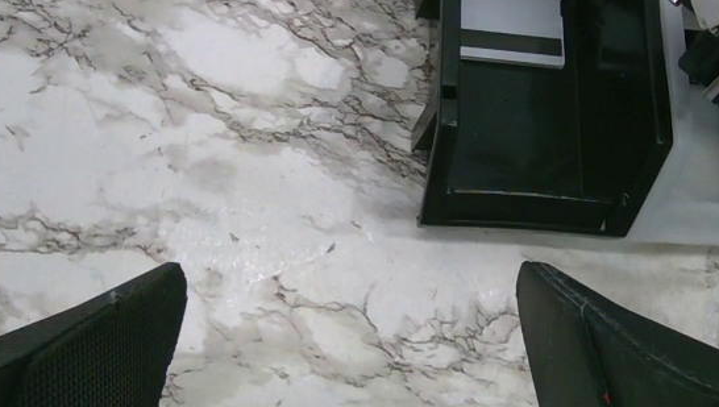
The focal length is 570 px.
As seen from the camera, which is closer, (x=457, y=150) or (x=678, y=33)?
(x=678, y=33)

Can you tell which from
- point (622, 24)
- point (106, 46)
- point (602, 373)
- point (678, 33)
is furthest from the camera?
point (106, 46)

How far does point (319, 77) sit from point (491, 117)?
111 millimetres

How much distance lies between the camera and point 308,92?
13.84 inches

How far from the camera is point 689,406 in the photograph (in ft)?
0.225

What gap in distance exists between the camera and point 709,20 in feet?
0.701

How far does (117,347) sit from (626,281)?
0.314m

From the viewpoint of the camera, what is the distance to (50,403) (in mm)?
88

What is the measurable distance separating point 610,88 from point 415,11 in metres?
0.131

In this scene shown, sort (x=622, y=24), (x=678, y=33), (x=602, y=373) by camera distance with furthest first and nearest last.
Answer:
(x=622, y=24), (x=678, y=33), (x=602, y=373)

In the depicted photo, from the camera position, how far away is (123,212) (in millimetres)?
326

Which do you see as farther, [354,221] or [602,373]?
[354,221]

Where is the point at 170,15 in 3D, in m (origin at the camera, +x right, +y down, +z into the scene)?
(-0.116, -0.116, 0.355)

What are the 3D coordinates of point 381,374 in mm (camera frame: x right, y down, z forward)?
(12, 96, 318)

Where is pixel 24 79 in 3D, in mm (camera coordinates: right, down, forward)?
(-195, -72, 337)

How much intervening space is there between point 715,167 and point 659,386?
1.149 feet

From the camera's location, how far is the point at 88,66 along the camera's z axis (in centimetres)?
34.3

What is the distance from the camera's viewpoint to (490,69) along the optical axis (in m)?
0.362

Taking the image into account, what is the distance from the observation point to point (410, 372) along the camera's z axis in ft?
1.051

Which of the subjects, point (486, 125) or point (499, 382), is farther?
point (486, 125)

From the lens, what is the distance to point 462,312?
1.083 feet

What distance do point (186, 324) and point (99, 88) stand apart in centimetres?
14.8

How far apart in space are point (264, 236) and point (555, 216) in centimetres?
16.4
